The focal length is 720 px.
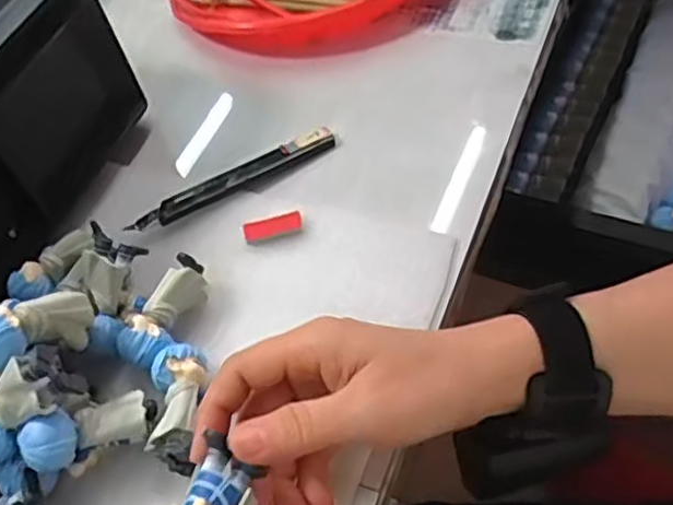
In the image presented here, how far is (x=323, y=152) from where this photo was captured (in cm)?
45.4

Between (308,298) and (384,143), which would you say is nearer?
(308,298)

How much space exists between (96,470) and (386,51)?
333mm

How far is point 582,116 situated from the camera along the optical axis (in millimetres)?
687

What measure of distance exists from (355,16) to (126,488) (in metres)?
0.356

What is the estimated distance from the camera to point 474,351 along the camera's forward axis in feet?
0.964

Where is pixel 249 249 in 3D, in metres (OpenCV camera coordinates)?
(-0.050, -0.002, 0.414)

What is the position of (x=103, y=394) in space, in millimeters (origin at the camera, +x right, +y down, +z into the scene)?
(-122, 74, 372)

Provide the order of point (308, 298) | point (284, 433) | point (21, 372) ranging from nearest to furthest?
point (284, 433) < point (21, 372) < point (308, 298)

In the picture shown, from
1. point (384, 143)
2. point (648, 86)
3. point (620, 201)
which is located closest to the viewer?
point (384, 143)

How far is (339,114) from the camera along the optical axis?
472mm

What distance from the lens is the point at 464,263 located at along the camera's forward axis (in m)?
0.401

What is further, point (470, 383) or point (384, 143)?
point (384, 143)

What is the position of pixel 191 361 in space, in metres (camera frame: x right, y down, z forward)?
(-0.071, 0.053, 0.348)

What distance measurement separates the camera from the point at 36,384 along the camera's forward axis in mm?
307

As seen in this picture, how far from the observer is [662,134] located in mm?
657

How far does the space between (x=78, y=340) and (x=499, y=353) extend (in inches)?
7.83

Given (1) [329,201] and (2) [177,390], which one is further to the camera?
(1) [329,201]

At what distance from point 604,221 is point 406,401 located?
0.362 metres

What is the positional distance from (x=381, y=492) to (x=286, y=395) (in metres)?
0.067

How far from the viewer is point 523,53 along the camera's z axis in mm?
490

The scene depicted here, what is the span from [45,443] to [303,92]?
0.284m

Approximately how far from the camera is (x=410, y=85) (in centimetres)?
48.0
